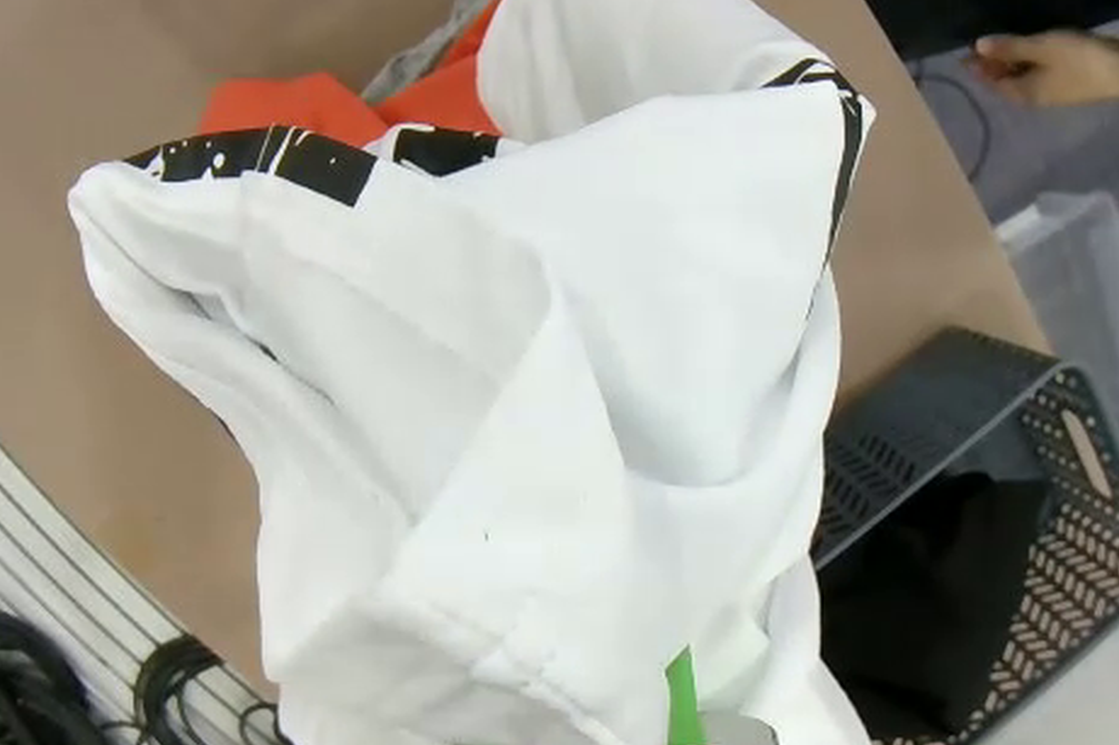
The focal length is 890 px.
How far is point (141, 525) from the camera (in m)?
0.501
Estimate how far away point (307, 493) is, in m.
0.135
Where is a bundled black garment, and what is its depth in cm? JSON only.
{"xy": [918, 603], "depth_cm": 47.6}
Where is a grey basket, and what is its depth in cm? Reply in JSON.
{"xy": [974, 404], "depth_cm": 49.9}
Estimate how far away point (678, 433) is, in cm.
10.6
